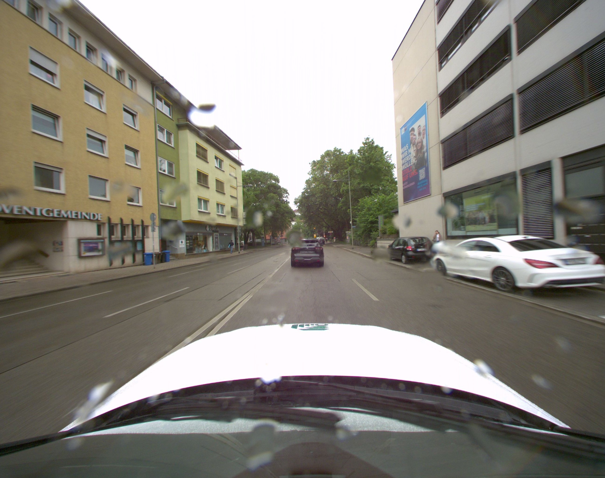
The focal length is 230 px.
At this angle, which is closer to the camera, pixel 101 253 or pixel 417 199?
pixel 101 253

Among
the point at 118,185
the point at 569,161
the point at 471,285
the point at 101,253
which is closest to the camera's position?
the point at 471,285

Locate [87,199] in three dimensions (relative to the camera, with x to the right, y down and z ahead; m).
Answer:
(-13.50, -2.31, 13.97)

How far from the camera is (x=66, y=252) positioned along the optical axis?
1299cm

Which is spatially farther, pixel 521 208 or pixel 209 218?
pixel 209 218

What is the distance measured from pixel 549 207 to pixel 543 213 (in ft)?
1.02

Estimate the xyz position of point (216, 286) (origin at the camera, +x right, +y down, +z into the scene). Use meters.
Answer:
(-2.96, 1.60, 7.46)

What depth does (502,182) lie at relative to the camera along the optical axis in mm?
11366

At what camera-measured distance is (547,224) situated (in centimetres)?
900

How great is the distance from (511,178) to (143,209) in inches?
936

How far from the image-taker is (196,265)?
16802 mm

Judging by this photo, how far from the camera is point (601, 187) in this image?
7537mm

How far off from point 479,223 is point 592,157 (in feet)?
17.5

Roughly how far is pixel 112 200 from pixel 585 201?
24.3m

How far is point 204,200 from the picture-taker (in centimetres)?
2506

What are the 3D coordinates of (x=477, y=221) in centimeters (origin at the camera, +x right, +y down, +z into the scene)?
(964, -90, 1280)

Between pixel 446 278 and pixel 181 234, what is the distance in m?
22.4

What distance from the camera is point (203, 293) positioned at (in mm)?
6663

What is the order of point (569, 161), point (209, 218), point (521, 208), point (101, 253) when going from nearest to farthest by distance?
point (569, 161), point (521, 208), point (101, 253), point (209, 218)

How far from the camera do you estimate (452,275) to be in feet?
26.8

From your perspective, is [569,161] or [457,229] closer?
[569,161]

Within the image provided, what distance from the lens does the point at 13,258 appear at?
13762 mm

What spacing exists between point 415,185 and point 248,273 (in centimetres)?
1533
